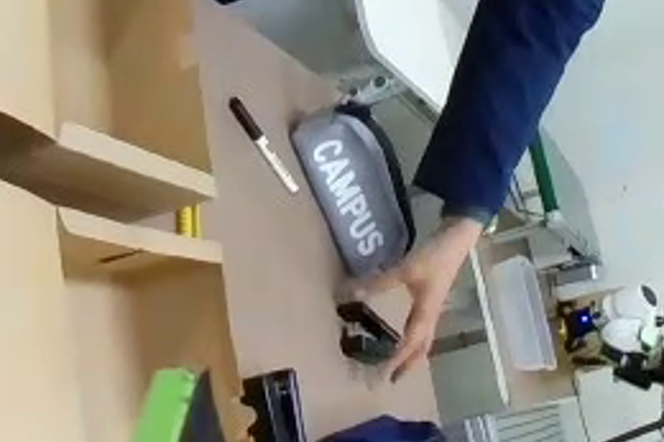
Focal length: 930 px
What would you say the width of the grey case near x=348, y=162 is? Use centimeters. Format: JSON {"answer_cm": 10.6}
